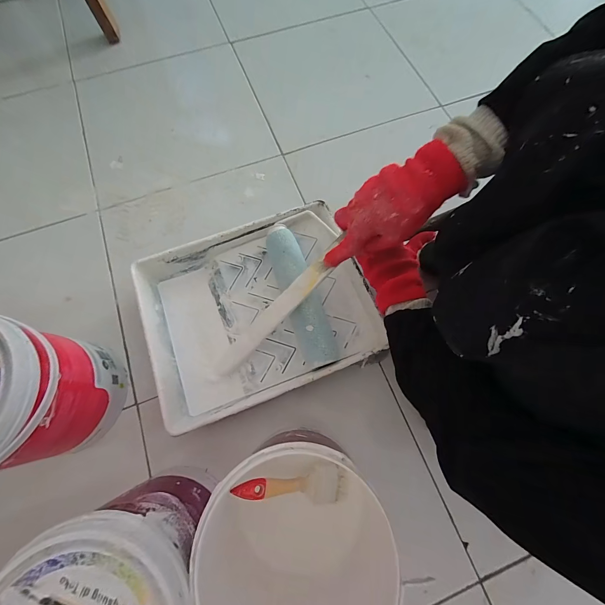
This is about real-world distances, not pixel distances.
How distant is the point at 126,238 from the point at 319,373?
0.46m

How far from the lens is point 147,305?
1.517ft

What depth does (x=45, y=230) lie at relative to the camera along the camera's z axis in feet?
1.85

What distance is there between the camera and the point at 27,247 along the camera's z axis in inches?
21.73

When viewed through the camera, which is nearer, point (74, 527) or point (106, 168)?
point (74, 527)

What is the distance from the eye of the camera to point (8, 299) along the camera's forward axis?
53.0 cm

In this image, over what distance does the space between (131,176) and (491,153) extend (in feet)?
2.12

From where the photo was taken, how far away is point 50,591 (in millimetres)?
226

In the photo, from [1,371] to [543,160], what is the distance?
515 mm

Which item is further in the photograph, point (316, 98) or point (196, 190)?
point (316, 98)

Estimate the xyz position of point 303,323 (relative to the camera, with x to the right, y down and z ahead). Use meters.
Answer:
(0.002, 0.031, 0.415)

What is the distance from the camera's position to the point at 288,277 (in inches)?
17.58

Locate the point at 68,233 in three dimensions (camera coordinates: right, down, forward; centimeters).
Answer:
(-47.8, -14.2, 56.9)

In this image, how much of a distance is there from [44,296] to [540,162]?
30.15 inches

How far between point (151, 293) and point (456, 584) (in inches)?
24.74

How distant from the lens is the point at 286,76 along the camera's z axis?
0.79 m

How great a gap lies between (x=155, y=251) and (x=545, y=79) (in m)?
0.58

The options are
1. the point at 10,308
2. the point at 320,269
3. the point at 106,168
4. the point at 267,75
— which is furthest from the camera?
the point at 267,75

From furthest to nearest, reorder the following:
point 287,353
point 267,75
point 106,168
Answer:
point 267,75 → point 106,168 → point 287,353

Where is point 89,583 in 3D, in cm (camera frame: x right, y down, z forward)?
(-17.2, 22.6, 22.8)

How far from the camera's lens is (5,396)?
0.920 ft

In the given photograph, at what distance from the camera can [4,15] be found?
0.80 m

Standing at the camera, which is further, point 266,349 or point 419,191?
point 266,349
